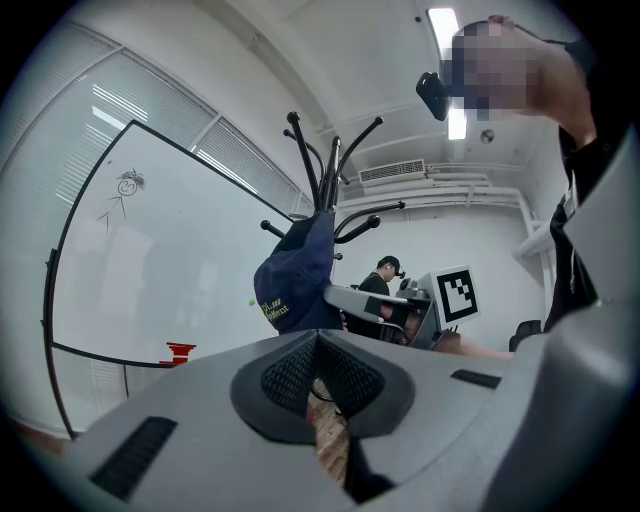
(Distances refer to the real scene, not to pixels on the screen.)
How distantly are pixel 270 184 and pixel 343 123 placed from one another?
1.393 metres

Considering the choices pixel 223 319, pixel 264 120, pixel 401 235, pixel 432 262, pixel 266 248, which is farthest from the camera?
pixel 401 235

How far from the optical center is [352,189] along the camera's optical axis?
8.228ft

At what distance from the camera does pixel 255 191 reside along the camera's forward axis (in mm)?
1196

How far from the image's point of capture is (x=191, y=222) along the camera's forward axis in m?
0.514

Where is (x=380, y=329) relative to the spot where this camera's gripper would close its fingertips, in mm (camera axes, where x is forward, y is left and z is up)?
(79, -78, -49)

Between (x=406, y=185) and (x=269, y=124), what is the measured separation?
1.875m

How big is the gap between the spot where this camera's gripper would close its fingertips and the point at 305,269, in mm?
94

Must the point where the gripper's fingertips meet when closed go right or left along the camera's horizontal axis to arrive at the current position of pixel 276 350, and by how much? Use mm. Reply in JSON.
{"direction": "left", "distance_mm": 31}

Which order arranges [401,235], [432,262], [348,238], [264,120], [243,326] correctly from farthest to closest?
[401,235], [432,262], [264,120], [243,326], [348,238]

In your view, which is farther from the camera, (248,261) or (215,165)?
(215,165)

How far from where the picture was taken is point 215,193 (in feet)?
1.936

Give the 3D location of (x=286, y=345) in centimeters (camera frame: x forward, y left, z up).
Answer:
(7.9, 1.9, -5.2)

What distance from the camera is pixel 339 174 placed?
366 millimetres

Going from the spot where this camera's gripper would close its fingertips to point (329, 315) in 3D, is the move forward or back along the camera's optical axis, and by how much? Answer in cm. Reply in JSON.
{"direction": "forward", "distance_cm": 8.4}

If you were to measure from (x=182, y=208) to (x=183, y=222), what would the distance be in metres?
0.059

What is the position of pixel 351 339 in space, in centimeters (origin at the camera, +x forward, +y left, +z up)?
(8.8, -2.1, -5.3)

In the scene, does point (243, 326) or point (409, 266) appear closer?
point (243, 326)

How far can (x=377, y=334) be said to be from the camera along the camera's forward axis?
19.3cm

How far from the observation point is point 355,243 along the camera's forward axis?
8.079 ft

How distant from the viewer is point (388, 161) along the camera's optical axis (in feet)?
6.626

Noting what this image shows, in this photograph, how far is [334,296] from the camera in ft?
0.596

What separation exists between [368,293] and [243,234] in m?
0.725

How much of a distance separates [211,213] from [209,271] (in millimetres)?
261

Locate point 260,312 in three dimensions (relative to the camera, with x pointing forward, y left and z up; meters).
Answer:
(0.788, 0.327, -0.317)

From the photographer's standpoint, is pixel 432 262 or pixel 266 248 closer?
pixel 266 248

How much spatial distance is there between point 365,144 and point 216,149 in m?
1.953
